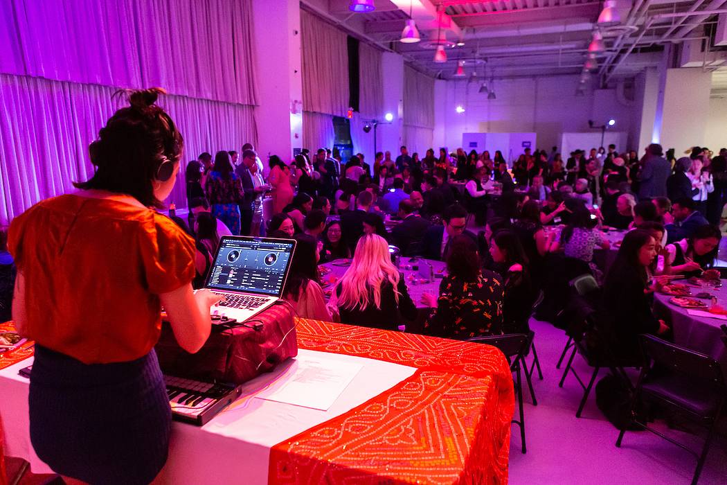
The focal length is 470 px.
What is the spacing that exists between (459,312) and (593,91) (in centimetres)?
2058

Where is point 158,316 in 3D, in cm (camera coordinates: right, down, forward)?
(-51, 18, 116)

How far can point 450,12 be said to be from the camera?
11.6 meters

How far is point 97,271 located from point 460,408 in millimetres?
1026

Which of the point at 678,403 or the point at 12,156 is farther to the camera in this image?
the point at 12,156

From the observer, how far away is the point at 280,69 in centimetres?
917

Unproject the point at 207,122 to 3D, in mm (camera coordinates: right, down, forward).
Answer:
(-2779, -2138, 8328)

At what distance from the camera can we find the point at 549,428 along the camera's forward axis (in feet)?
10.4

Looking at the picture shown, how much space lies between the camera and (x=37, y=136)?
5.61 meters

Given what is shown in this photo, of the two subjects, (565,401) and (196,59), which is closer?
(565,401)

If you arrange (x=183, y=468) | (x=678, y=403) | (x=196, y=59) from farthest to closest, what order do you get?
(x=196, y=59)
(x=678, y=403)
(x=183, y=468)

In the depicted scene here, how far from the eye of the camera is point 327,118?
11953 millimetres

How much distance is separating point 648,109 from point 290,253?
1831cm

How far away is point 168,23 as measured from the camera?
285 inches

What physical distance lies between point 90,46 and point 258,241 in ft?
18.9

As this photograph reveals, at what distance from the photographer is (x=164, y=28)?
7.11 metres

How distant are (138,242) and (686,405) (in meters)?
2.95

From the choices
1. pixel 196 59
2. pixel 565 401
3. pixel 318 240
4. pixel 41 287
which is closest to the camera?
pixel 41 287

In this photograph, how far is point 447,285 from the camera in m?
2.84

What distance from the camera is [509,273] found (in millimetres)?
3648

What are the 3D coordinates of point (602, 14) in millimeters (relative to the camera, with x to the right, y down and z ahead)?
(3551, -3386, 6945)

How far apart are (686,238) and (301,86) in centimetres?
754

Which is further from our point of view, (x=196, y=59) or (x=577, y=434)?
(x=196, y=59)
